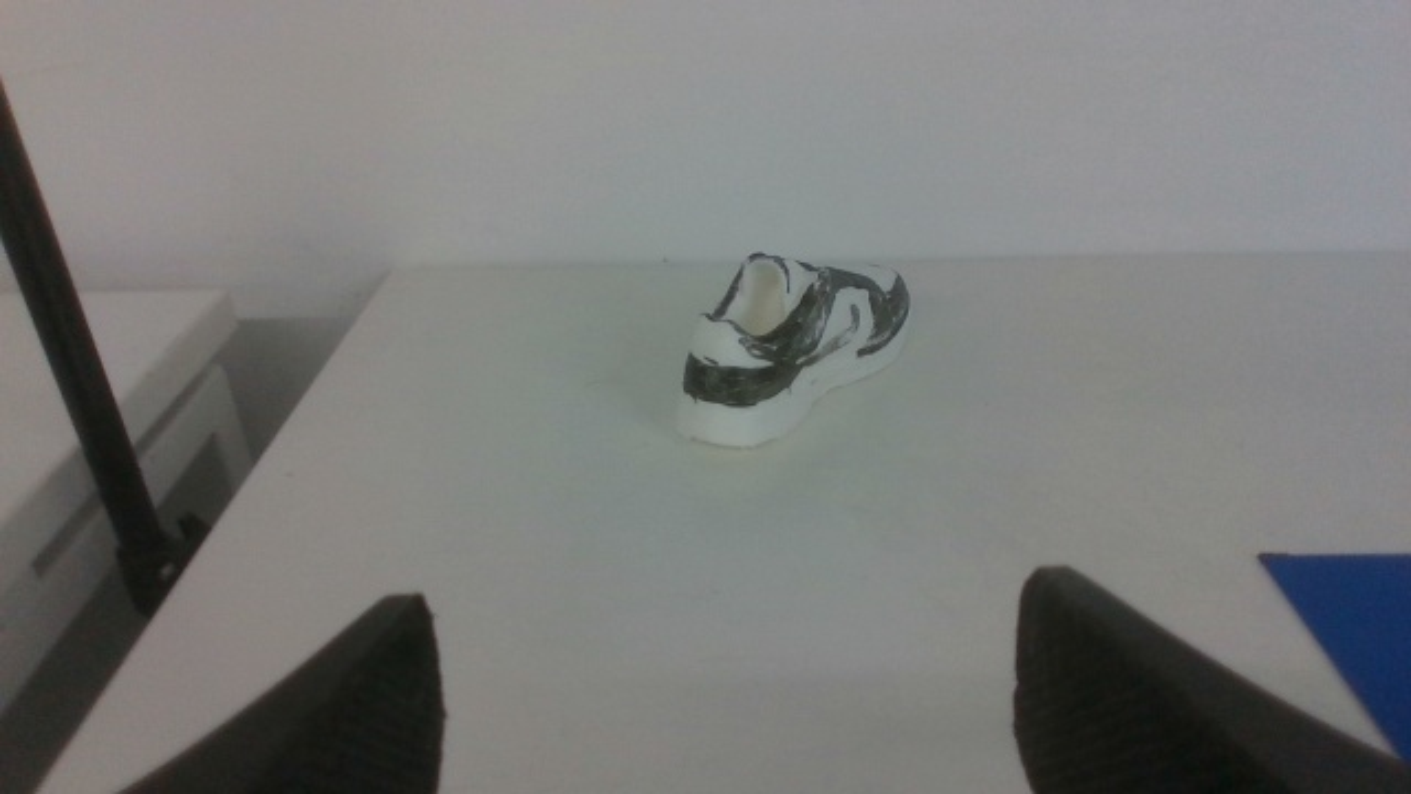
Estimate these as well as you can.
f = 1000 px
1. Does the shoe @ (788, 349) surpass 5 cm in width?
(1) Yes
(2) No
(1) Yes
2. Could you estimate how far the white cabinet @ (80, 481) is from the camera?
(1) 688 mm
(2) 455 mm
(2) 455 mm
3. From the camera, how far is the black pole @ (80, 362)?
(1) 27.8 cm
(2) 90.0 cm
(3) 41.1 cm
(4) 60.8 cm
(3) 41.1 cm
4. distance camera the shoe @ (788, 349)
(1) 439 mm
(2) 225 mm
(1) 439 mm
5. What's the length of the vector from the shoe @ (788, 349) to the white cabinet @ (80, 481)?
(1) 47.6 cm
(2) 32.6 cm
(2) 32.6 cm
